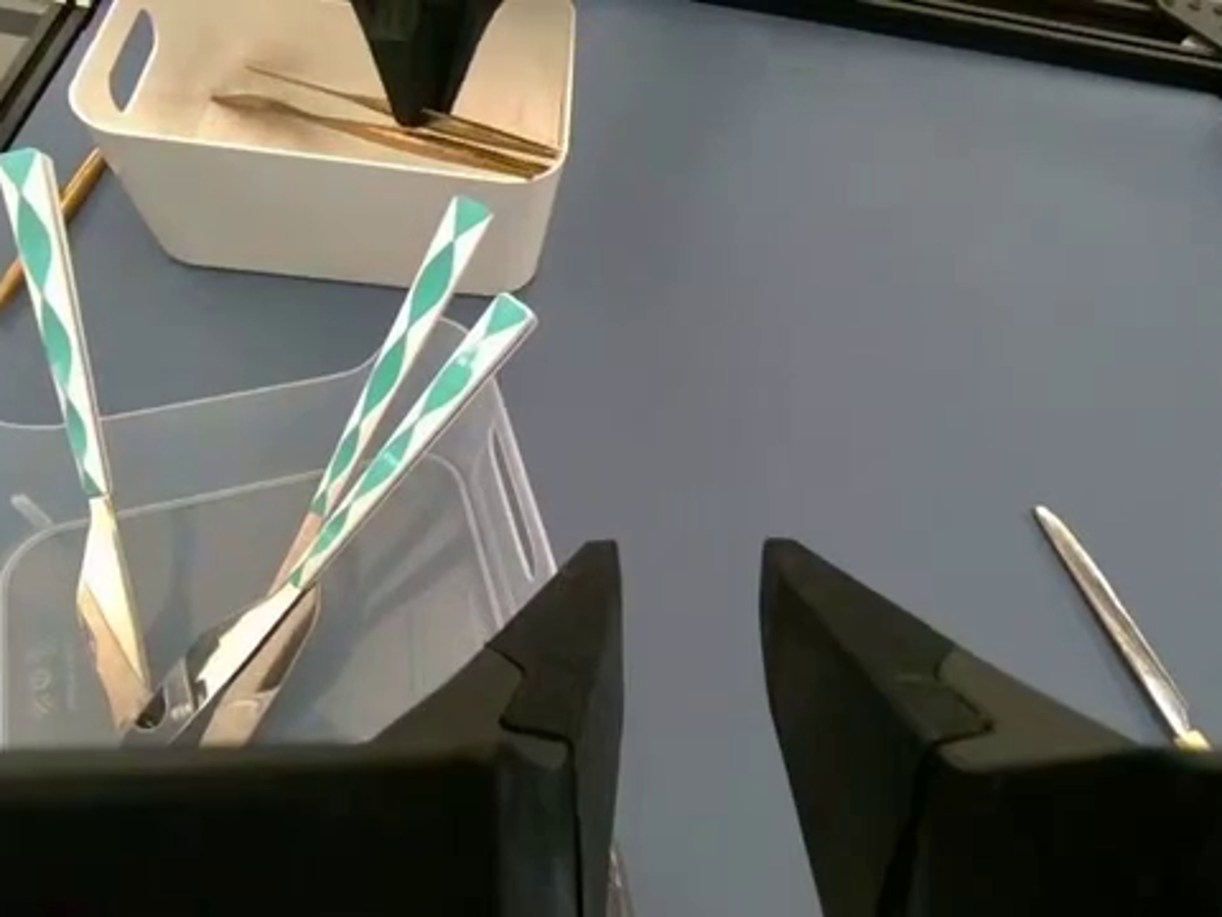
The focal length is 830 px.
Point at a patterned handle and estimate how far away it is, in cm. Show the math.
Pixel: (26, 174)
Edge pixels: (20, 151), (106, 495)
Size in the image = √((106 − 20)² + (495 − 151)²) = 355 px
Actual size ≈ 11.7 cm
Depth = focal length × actual size / size in the image = 830 × 11.7 / 355 = 27.4 cm
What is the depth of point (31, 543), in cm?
30.7
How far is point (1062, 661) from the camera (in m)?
0.355
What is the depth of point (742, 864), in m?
0.297
